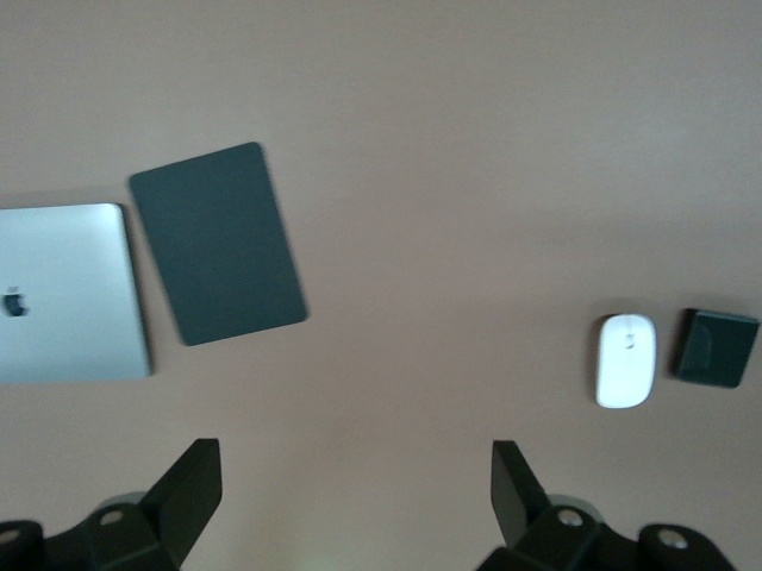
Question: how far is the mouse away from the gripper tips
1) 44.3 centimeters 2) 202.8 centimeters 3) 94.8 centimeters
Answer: 1

